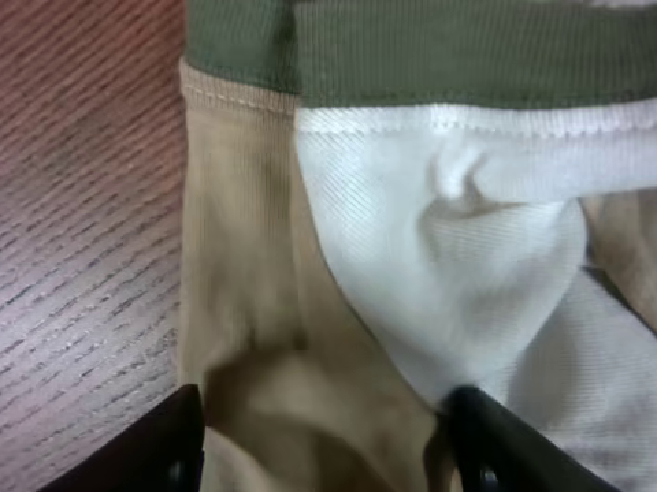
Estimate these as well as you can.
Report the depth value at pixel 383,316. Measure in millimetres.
89 mm

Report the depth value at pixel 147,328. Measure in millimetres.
103 mm

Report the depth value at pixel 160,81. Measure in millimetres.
95 mm

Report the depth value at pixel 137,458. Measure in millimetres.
64 mm

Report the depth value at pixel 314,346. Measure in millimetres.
94 mm

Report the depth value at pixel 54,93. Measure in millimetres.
98 mm

